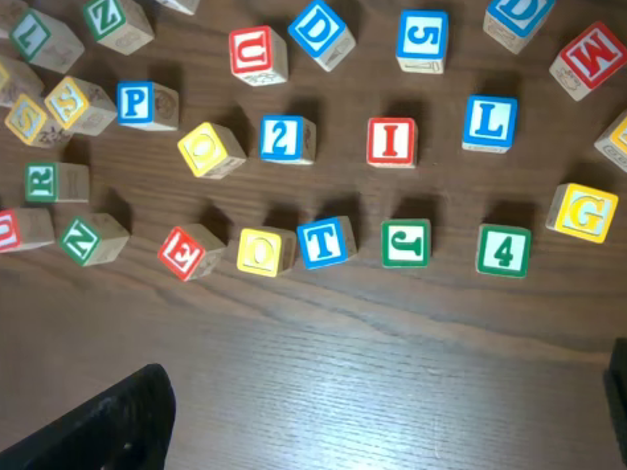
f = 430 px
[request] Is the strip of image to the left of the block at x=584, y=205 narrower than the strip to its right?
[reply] no
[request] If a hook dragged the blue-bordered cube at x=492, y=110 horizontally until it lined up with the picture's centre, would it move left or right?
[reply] left
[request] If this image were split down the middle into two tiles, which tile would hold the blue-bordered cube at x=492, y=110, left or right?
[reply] right
